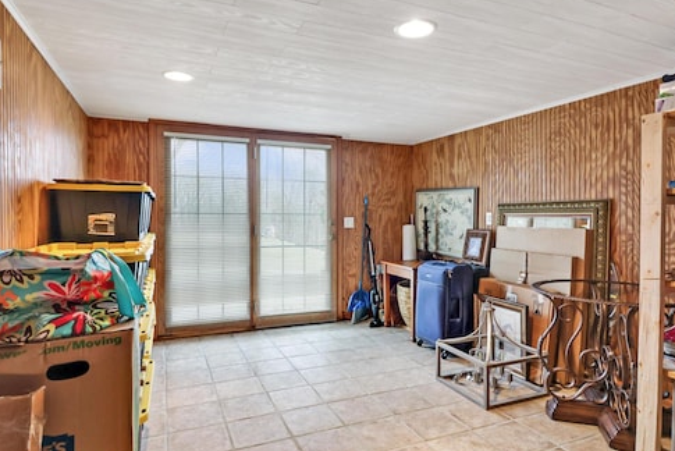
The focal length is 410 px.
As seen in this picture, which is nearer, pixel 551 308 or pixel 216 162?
pixel 551 308

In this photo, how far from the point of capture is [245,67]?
8.59 ft

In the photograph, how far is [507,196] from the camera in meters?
3.86

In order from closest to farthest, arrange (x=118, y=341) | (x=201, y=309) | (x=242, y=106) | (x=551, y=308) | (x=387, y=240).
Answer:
(x=118, y=341)
(x=551, y=308)
(x=242, y=106)
(x=201, y=309)
(x=387, y=240)

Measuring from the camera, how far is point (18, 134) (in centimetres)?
195

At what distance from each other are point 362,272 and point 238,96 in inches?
104

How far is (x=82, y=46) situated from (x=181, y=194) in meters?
2.07

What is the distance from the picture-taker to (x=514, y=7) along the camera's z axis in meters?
1.83

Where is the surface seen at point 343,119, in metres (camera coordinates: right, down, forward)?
(0.06, -1.03, 3.99)

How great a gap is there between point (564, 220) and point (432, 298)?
4.33 ft

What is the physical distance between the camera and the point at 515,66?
2544 mm

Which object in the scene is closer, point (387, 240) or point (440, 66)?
point (440, 66)

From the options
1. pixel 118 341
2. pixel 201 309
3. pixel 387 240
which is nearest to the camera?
pixel 118 341

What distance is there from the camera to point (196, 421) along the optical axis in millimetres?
2535

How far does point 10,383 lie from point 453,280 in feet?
10.9

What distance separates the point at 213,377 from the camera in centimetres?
322

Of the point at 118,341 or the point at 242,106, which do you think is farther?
the point at 242,106

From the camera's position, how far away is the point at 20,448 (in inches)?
37.6

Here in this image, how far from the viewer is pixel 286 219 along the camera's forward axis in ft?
15.4

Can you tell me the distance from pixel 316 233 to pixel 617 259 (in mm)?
2967

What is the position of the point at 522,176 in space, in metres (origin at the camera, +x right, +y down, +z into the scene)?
(1.67, -0.44, 3.70)

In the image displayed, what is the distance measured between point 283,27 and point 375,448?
2258mm

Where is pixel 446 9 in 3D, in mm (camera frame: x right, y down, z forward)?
(489, -971, 1861)
